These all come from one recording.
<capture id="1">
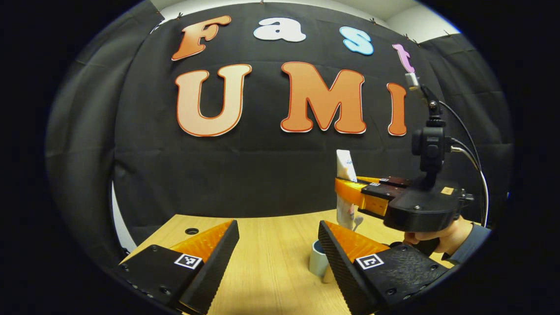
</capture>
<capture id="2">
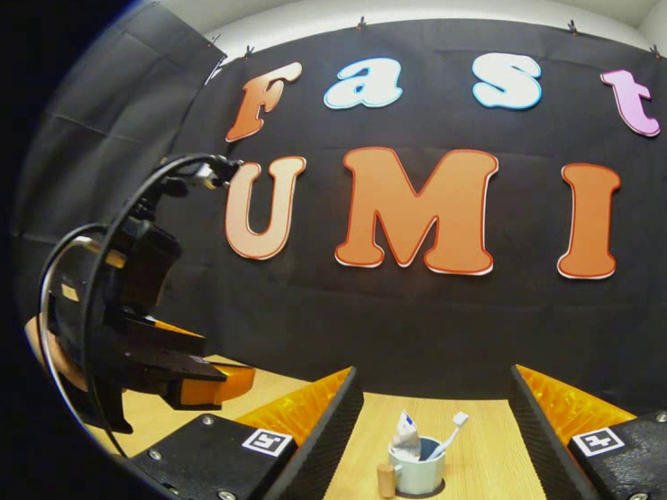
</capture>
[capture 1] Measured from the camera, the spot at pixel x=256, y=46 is 49.8 cm away.
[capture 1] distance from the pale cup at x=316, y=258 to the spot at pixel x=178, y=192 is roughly 59.7 cm
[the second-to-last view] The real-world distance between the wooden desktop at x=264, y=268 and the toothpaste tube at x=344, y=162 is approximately 38.1 cm.
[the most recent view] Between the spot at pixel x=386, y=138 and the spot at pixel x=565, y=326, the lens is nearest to the spot at pixel x=565, y=326.
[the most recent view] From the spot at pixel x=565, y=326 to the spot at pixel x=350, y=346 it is 52.1 cm.
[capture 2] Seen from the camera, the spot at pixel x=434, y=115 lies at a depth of 59.3 cm.
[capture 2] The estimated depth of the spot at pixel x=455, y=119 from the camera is 56.7 cm.
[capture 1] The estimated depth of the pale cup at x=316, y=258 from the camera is 29.4 cm.
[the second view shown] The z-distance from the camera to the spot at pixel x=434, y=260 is 58.6 cm.
